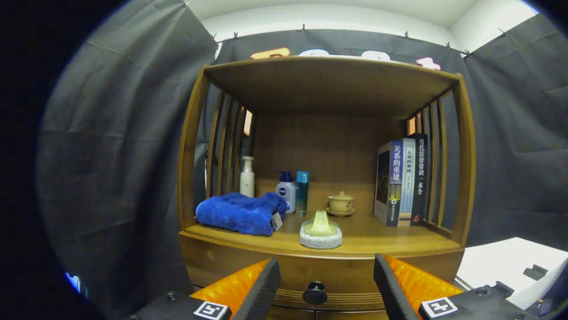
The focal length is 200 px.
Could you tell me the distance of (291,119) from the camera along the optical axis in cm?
72.0

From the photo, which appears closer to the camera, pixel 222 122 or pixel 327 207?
pixel 222 122

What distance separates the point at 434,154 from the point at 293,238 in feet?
1.32

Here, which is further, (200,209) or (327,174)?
(327,174)

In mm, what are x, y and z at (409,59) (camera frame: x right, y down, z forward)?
(848, -888, 1095)

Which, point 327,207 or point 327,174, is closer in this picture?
point 327,207

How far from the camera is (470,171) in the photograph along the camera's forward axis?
24.1 cm

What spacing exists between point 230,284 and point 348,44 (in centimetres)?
162.8

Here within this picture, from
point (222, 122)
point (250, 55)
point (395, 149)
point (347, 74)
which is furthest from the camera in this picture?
point (250, 55)

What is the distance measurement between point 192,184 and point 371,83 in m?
0.47

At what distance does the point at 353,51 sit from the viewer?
120.1cm

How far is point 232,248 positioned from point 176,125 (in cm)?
107.5

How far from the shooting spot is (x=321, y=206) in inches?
25.87

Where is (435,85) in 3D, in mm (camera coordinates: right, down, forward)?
(322, -208, 332)

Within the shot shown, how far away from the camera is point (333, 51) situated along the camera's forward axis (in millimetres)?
1232

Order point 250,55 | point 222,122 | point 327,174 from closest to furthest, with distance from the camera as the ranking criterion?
point 222,122, point 327,174, point 250,55

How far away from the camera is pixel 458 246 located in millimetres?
229

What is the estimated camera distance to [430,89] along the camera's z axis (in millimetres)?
358

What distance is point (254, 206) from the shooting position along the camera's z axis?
0.42 meters

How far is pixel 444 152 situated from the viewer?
0.35 meters

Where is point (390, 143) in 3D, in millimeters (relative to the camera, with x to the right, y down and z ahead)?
(270, -56, 466)

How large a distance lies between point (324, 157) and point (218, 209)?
41.2 cm

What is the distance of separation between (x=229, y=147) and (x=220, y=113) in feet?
0.41
